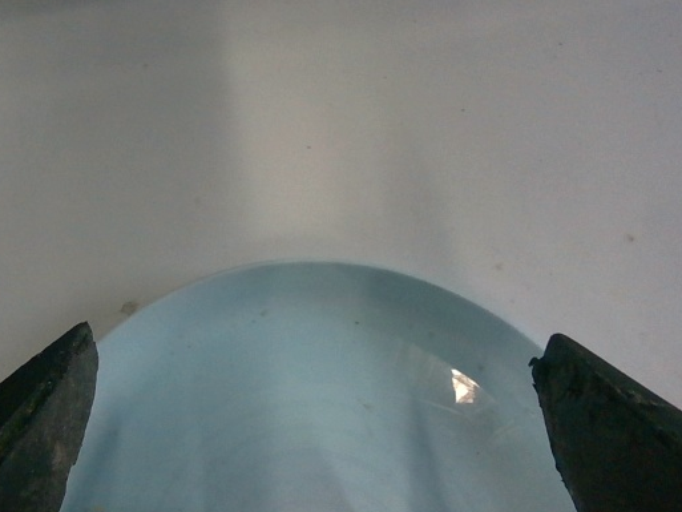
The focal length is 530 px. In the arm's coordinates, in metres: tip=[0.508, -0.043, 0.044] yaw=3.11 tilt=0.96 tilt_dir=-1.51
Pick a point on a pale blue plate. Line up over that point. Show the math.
Pale blue plate: pixel (299, 392)
Spot straight below the gripper: (326, 388)
Error right in the picture ≈ -0.008 m
Error up in the picture ≈ -0.001 m
Picture right, in the arm's axes = (cos(yaw), sin(yaw)) = (cos(3.11), sin(3.11)) = (-1.000, 0.032)
Picture up, in the arm's axes = (-sin(yaw), cos(yaw)) = (-0.032, -1.000)
Move = error right × picture right + error up × picture up = -0.008 × (-1.000, 0.032) + (-0.001) × (-0.032, -1.000) = (0.008, 0.001) m
Goal = tip + move = (0.508, -0.043) + (0.008, 0.001) = (0.516, -0.042) m
Distance to move = √(0.008² + 0.001²) = 0.008 m
Lined up before moving (within 0.02 m)? 0.008 < 0.02, so yes
